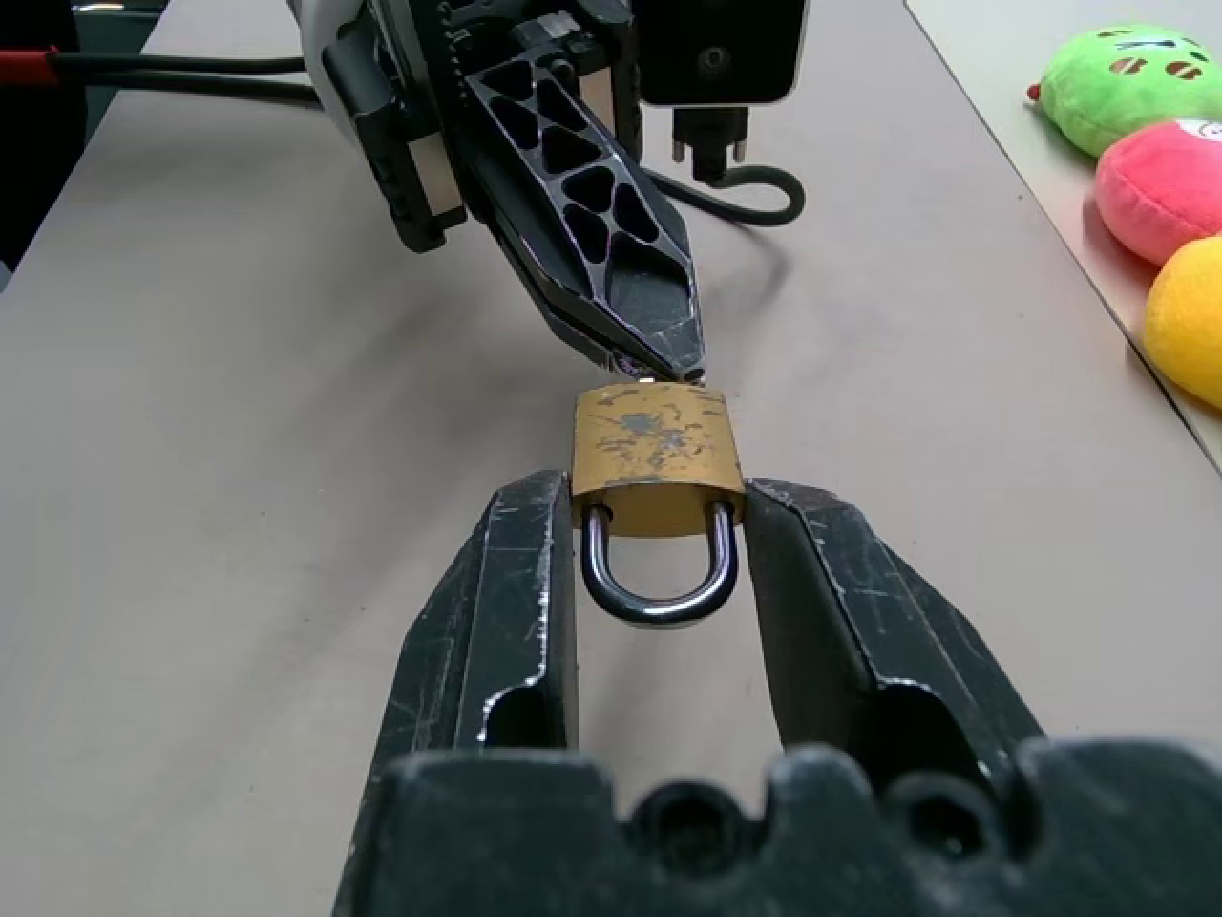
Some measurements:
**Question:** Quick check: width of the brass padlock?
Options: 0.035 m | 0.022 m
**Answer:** 0.022 m

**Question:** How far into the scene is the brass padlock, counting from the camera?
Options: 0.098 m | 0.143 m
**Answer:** 0.098 m

